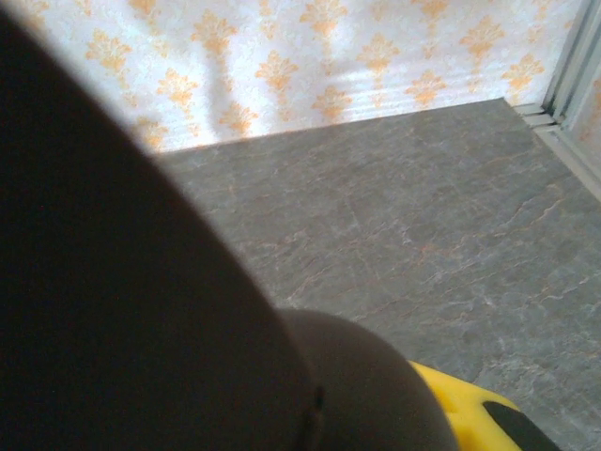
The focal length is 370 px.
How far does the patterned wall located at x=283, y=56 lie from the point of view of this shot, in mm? Depth: 497 millimetres.
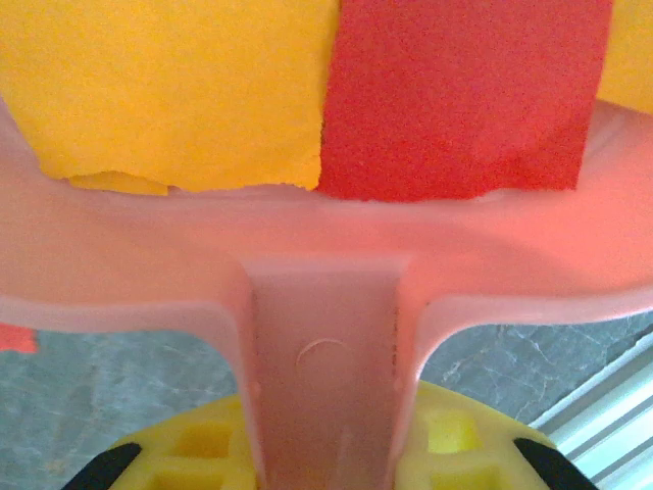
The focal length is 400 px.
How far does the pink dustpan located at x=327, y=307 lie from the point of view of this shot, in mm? Depth: 63 millimetres.
